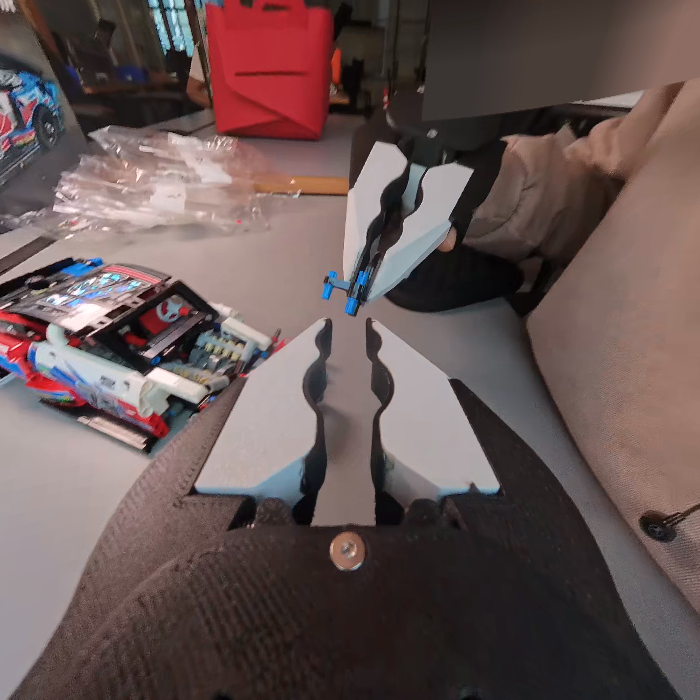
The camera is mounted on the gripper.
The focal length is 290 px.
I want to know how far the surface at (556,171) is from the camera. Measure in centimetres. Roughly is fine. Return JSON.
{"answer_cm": 27}
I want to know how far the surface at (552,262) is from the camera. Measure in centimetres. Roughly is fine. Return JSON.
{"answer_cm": 33}
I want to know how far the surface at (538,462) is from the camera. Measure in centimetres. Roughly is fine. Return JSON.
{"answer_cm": 7}
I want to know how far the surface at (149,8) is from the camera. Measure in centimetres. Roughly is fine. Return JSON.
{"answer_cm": 348}
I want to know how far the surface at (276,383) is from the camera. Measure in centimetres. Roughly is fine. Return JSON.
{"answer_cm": 9}
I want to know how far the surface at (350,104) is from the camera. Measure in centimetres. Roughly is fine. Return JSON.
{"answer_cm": 317}
